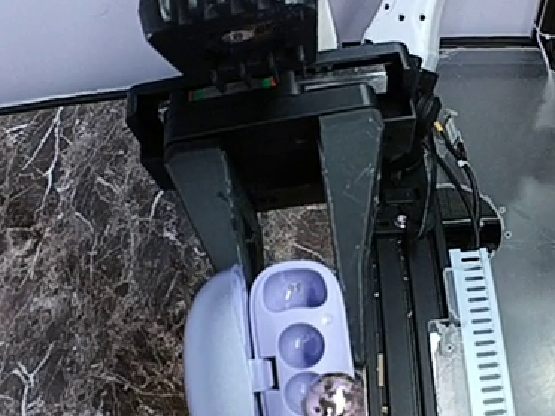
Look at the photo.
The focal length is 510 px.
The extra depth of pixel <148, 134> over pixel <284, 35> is 71 mm.
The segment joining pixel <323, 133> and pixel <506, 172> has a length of 441 mm.
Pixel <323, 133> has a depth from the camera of 154 mm.
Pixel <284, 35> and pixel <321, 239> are 412 mm apart.
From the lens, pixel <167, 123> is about 166 mm away.
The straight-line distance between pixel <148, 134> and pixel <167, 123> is 17 mm.
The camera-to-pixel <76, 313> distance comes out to 497 mm.
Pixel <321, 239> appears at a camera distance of 513 mm.
